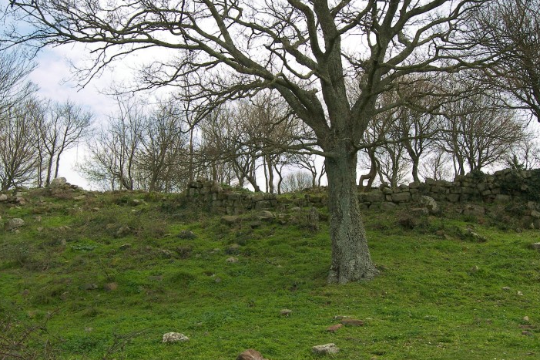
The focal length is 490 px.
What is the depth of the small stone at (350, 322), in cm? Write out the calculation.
Edges: (340, 322), (364, 322)
True span ~ 38.1 cm
Apparent span = 364 - 340 = 24 px
Distance from the camera = focal length * true span / apparent span = 490 * 38.1 / 24 = 777.9 cm
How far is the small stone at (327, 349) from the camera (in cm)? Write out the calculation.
Edges: (312, 350), (339, 348)
True span ~ 35.9 cm
Apparent span = sqrt((339 - 312)**2 + (350 - 348)**2) = 27 px
Distance from the camera = focal length * true span / apparent span = 490 * 35.9 / 27 = 651.5 cm
